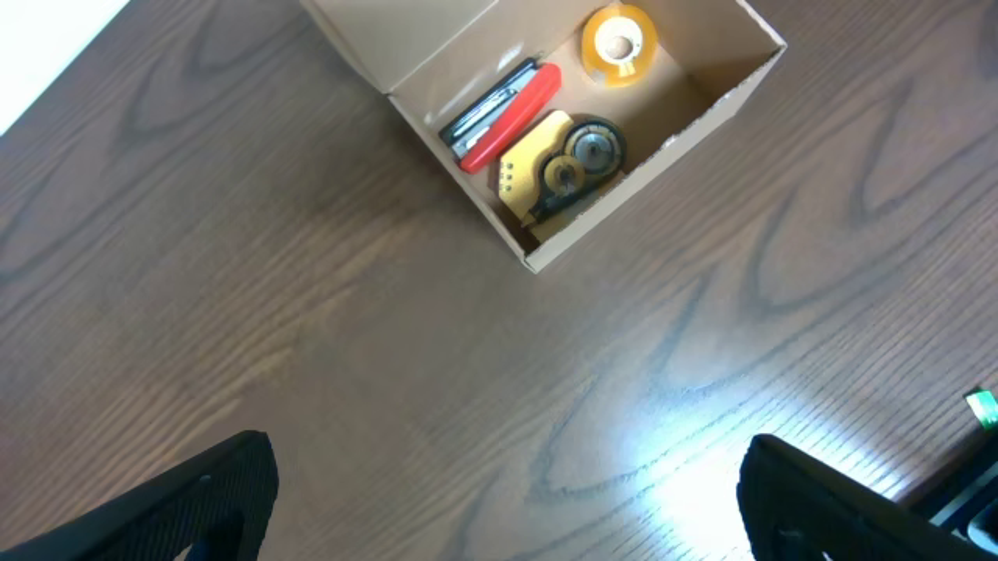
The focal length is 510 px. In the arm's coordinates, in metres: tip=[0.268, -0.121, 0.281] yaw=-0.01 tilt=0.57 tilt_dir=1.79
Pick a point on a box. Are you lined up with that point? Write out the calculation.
Box: pixel (431, 49)
Spot straight below the gripper: (555, 365)
Offset right in the image ≈ -0.073 m
Offset up in the image ≈ 0.195 m
Image right, in the arm's axes = (cos(yaw), sin(yaw)) = (cos(-0.01), sin(-0.01)) = (1.000, -0.010)
Image up, in the arm's axes = (-sin(yaw), cos(yaw)) = (0.010, 1.000)
Move = offset right × image right + offset up × image up = -0.073 × (1.000, -0.010) + 0.195 × (0.010, 1.000) = (-0.071, 0.196) m
Target = tip + move = (0.268, -0.121) + (-0.071, 0.196) = (0.197, 0.075) m
Length of the move = √((-0.071)² + 0.196²) = 0.208 m
Lined up (within 0.02 m)? 0.208 ≥ 0.02, so no
